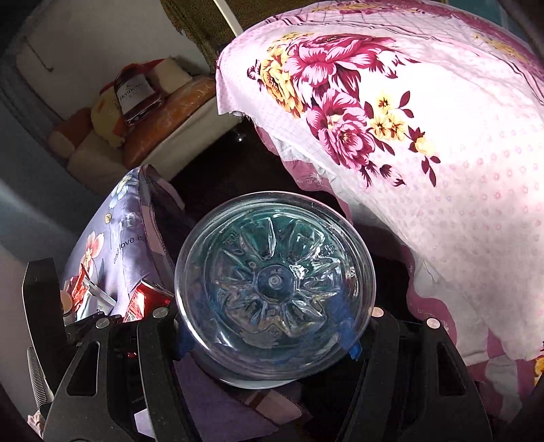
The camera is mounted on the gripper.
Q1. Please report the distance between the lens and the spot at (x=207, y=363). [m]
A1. 0.203 metres.

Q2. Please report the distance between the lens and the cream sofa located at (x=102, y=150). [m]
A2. 0.819 metres.

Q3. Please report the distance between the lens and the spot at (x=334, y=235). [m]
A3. 0.095 metres.

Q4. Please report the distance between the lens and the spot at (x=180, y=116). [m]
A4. 0.856 metres.

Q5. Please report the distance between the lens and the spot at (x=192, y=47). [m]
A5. 1.050 metres.

